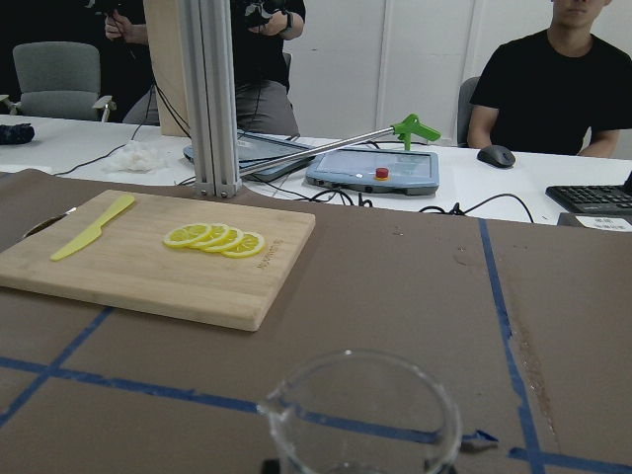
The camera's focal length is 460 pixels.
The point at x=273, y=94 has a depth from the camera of 160.3 cm.
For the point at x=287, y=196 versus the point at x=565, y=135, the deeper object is the point at x=565, y=135.
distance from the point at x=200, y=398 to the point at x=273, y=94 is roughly 138.4 cm
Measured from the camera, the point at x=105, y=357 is 40.8 cm away.
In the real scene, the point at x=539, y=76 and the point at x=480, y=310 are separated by 131.2 cm, point to point.
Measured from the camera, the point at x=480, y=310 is 47.9 cm away.
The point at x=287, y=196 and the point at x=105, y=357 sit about 62.6 cm from each other.
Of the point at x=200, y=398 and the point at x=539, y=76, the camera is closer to the point at x=200, y=398.
